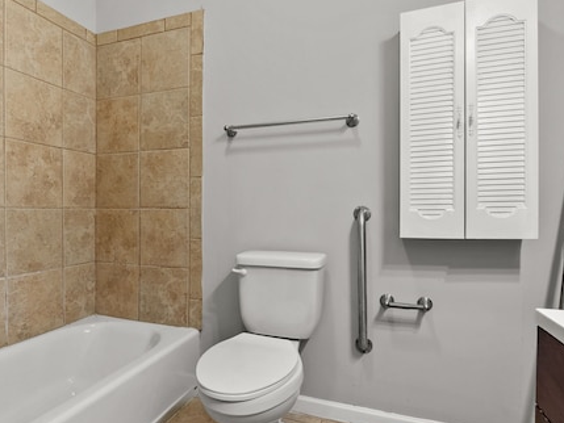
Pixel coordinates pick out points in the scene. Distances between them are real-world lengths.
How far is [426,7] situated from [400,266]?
3.71 ft

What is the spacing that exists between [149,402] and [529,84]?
1968 millimetres

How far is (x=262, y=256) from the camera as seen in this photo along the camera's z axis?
1.72m

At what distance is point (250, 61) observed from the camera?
1910 millimetres

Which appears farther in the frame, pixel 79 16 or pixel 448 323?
pixel 79 16

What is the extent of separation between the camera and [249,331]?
1765 mm

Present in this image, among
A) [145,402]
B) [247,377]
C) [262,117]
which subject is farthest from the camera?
[262,117]

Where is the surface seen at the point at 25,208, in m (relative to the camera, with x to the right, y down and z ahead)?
(-1.25, -0.02, 1.68)

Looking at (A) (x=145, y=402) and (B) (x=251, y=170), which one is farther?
(B) (x=251, y=170)

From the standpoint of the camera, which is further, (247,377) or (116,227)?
(116,227)

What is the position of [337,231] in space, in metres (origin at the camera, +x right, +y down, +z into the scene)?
(0.25, 0.10, 1.81)

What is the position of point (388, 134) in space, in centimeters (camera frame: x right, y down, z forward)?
(46, -34, 176)

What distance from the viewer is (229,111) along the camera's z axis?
1.94 metres

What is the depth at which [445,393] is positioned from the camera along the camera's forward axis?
5.64 feet

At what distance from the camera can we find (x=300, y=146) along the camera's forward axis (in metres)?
1.85

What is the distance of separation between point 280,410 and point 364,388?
2.10 feet

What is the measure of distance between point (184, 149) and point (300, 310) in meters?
1.03

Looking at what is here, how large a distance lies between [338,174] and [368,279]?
503mm

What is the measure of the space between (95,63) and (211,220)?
1.20 metres

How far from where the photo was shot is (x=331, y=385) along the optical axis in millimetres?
1833

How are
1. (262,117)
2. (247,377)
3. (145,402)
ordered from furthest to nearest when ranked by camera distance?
(262,117)
(145,402)
(247,377)

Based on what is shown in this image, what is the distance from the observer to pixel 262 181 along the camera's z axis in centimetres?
191

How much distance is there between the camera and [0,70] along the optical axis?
61.0 inches
